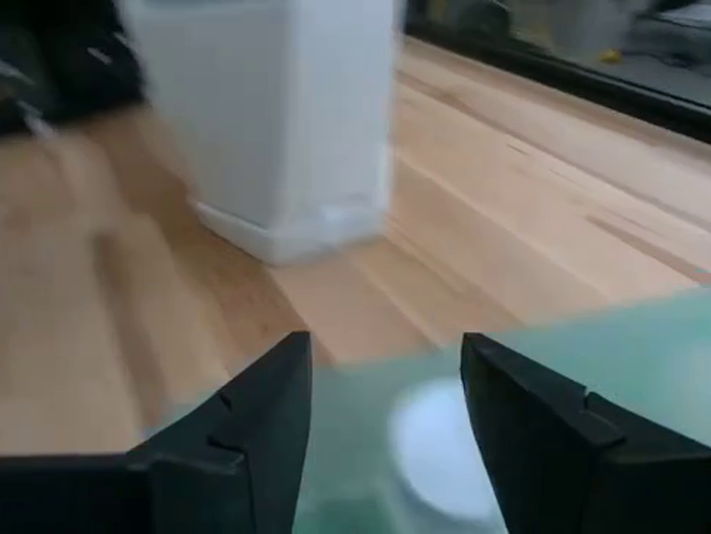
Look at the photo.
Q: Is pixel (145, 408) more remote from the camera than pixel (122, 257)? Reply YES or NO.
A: NO
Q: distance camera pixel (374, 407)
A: 8 inches
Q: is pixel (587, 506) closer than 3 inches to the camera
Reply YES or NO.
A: YES
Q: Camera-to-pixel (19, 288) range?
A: 11 inches
